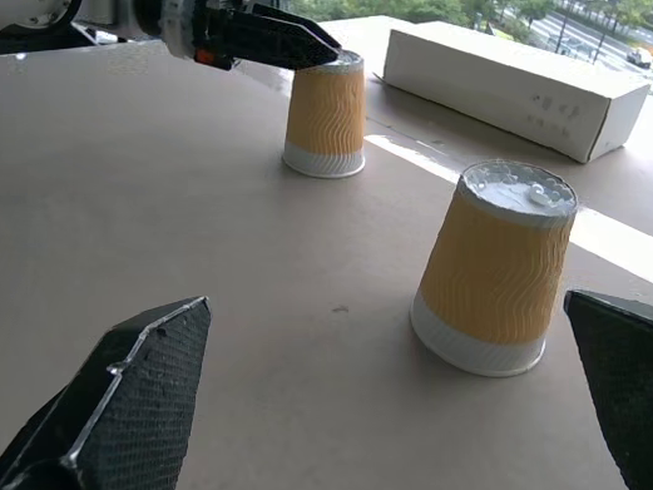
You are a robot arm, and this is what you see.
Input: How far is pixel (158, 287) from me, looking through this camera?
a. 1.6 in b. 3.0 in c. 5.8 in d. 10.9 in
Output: d.
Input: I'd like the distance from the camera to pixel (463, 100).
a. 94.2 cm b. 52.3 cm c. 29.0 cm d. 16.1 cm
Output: b.
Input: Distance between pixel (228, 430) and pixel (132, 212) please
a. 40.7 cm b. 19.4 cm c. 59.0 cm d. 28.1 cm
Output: b.
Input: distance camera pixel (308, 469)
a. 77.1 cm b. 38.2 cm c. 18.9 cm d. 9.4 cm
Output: c.
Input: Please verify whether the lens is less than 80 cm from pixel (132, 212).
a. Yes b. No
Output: a.
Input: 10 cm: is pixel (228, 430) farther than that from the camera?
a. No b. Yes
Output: b.
